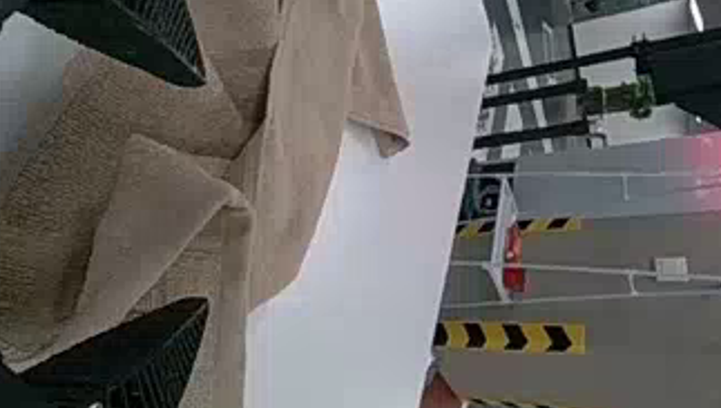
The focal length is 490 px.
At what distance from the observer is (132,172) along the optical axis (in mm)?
246

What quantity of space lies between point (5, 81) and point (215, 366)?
173mm

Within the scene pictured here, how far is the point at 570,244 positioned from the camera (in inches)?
93.75

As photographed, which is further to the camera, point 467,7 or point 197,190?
point 467,7

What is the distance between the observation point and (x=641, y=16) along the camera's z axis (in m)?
7.425

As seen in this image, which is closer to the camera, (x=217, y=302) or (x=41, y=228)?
(x=41, y=228)

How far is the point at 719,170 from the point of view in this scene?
231.7 centimetres

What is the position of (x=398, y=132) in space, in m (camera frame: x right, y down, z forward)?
(0.040, -0.074, 0.500)

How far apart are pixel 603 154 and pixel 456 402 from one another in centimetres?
169.7

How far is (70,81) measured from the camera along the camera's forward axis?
0.759 feet

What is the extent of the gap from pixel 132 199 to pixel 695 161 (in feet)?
9.474

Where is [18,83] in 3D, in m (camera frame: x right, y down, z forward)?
(-0.147, -0.052, 0.216)

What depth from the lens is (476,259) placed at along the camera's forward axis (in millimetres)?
2545

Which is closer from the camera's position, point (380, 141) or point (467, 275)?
point (380, 141)

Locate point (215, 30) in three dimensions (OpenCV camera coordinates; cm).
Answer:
(-8.9, -10.8, 30.2)

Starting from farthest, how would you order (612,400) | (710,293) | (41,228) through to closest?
(612,400)
(710,293)
(41,228)

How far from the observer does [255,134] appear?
321mm

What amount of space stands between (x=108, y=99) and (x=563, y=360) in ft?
7.697

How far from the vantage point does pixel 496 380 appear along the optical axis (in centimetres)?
253.9

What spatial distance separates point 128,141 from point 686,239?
2.469 metres

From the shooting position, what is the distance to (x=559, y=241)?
7.938ft

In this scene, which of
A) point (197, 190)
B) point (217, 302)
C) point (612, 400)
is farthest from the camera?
point (612, 400)

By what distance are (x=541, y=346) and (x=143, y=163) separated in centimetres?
220.4
